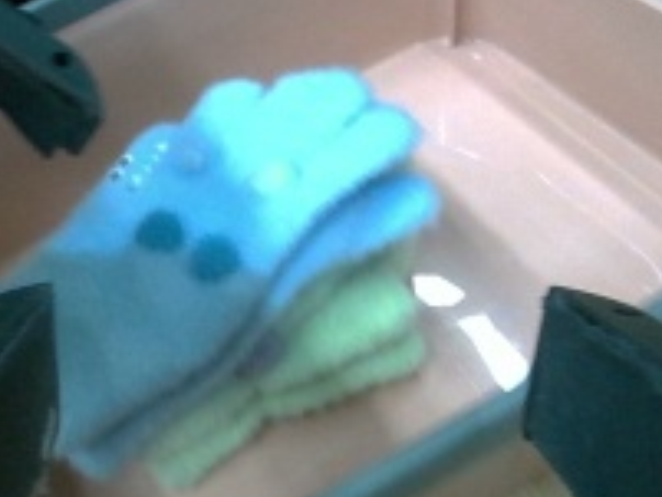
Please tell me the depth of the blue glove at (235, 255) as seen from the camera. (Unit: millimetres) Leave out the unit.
176
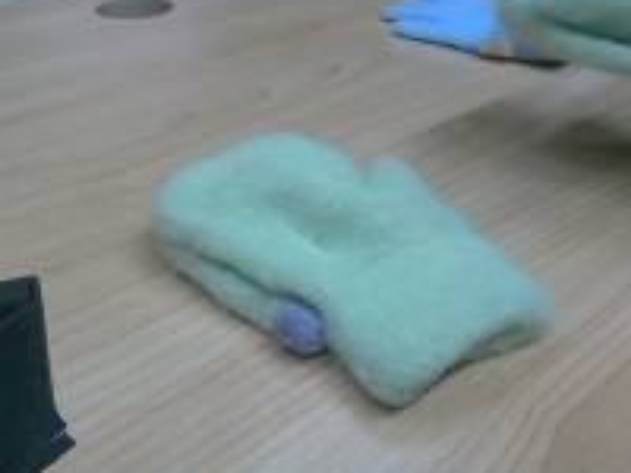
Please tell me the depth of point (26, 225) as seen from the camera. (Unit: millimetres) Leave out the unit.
237
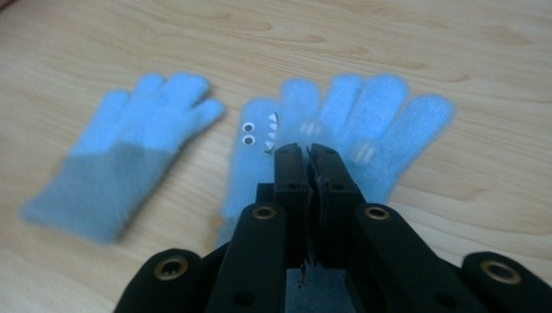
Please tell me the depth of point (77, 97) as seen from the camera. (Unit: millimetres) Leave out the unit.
215
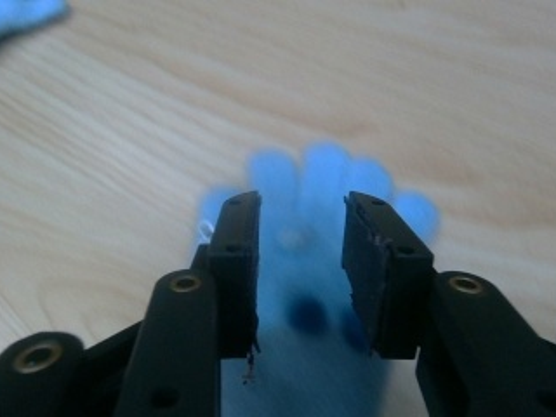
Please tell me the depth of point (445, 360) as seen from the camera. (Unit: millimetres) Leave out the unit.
64
